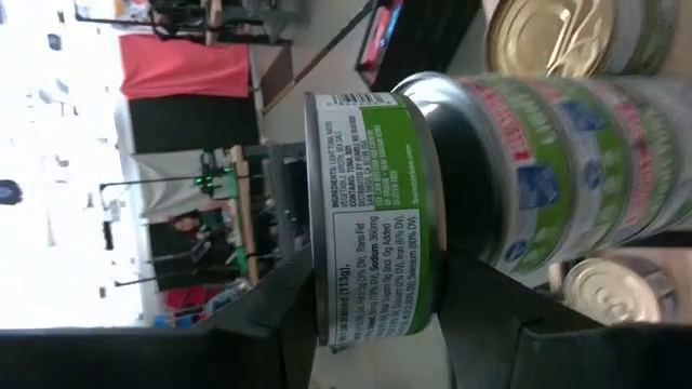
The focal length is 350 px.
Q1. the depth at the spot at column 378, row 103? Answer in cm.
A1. 9.6 centimeters

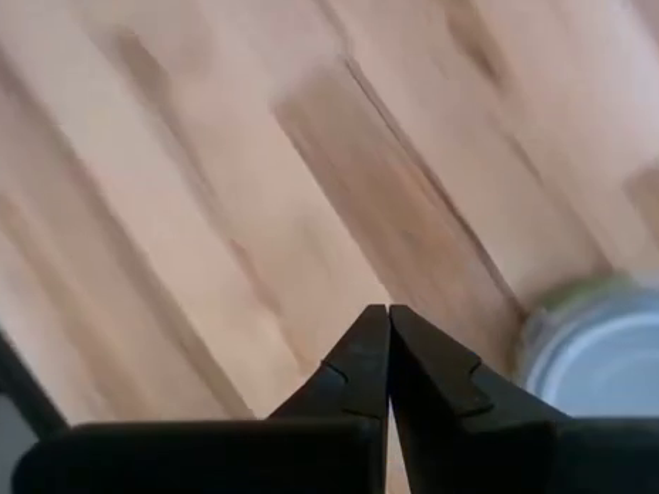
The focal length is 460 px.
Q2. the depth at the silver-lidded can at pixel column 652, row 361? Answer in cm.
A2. 14.9 centimeters

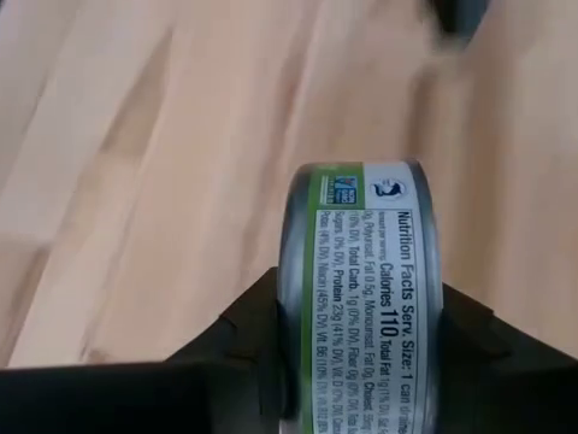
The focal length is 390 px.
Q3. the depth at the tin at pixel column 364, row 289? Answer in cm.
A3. 7.8 centimeters

